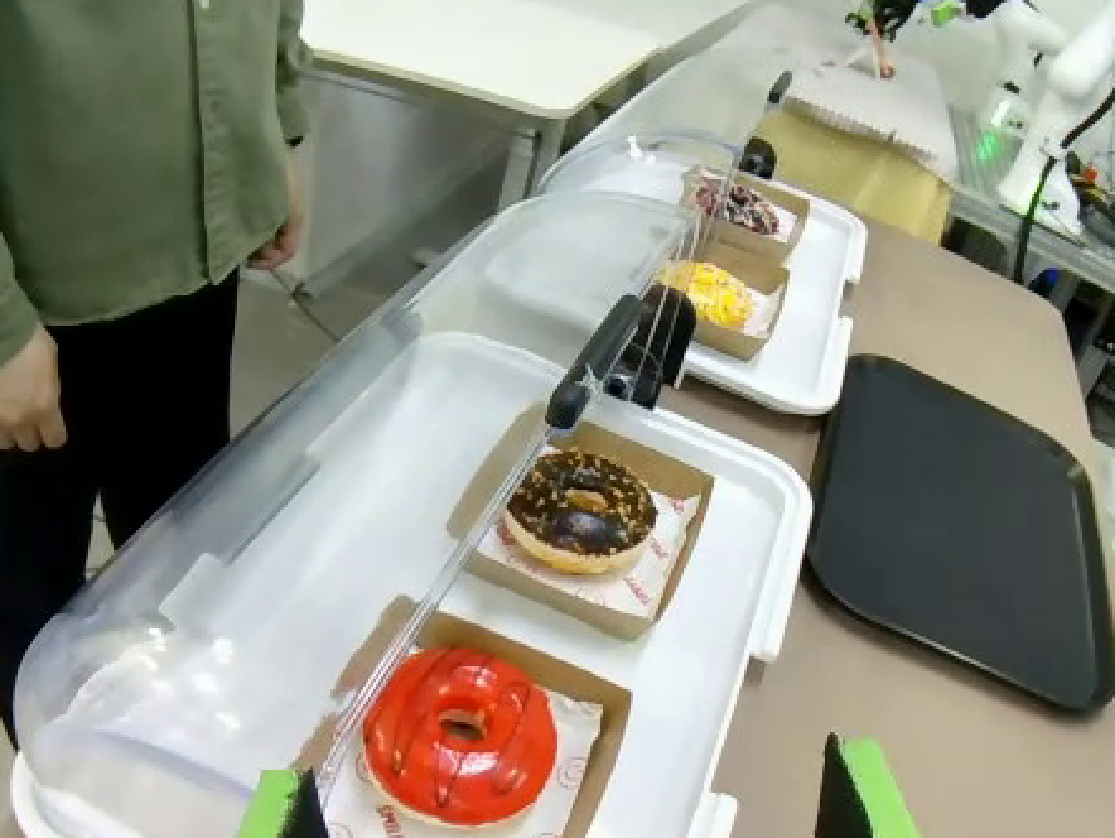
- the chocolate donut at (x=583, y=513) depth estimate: 53.5 cm
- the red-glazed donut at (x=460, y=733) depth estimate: 43.9 cm
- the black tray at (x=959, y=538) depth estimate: 63.5 cm
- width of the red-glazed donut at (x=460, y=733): 8.9 cm
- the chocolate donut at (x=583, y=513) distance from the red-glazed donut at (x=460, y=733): 15.9 cm
